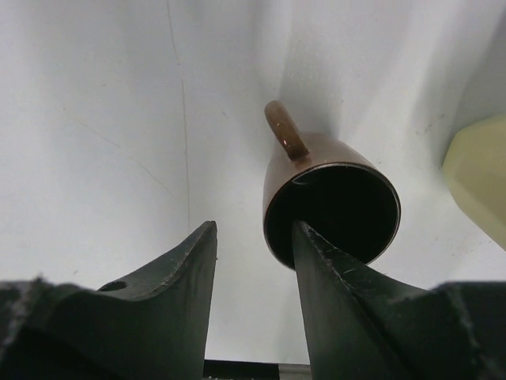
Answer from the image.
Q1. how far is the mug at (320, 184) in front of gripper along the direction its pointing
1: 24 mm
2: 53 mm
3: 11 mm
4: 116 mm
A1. 2

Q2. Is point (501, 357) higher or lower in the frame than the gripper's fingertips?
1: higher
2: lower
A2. 2

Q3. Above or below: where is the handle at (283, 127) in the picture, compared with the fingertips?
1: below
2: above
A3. 2

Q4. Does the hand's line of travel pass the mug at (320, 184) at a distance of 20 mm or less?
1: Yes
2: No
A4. 2

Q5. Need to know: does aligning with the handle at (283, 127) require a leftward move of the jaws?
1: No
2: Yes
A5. 1

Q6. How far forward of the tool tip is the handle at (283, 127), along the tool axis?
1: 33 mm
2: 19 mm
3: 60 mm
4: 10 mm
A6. 1

